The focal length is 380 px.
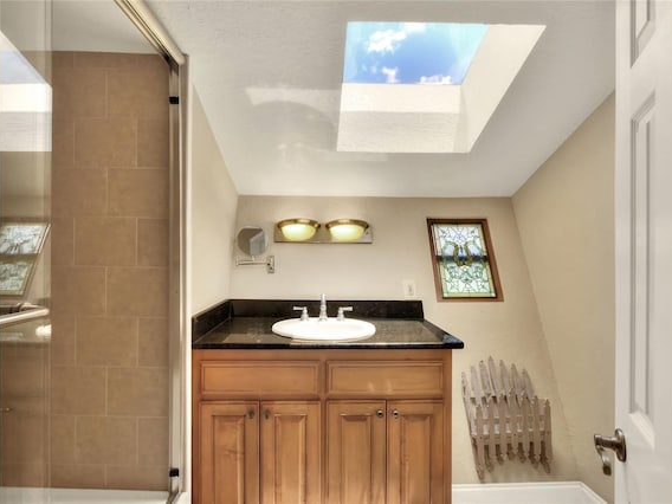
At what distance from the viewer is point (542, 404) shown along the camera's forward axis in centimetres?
224

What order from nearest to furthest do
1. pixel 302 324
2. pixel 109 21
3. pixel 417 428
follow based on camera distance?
1. pixel 109 21
2. pixel 417 428
3. pixel 302 324

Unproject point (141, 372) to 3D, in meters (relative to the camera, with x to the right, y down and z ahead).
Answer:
(-0.82, 0.51, 1.59)

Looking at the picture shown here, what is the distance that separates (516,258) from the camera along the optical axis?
8.15ft

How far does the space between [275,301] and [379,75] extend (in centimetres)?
145

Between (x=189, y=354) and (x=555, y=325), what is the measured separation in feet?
6.63

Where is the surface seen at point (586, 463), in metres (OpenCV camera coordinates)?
(1.38, 1.17, 2.07)

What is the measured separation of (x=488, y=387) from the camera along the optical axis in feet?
7.39

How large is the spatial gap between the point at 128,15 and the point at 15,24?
0.75 metres

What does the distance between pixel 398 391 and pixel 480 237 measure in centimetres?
131

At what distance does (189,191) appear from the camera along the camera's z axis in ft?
5.32

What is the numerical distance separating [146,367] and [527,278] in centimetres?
225

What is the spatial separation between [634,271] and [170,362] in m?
1.60

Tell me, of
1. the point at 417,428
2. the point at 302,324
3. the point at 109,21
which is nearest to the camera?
the point at 109,21

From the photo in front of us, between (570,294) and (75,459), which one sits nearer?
(75,459)

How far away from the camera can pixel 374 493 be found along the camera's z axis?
171 centimetres

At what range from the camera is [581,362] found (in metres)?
2.01

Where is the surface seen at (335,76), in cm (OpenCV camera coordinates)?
(0, -77, 165)

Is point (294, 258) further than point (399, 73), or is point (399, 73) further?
point (294, 258)

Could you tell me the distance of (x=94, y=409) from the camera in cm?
158

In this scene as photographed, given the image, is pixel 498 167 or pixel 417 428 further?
pixel 498 167

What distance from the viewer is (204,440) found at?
1.70 metres

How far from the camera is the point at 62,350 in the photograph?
1.57 meters
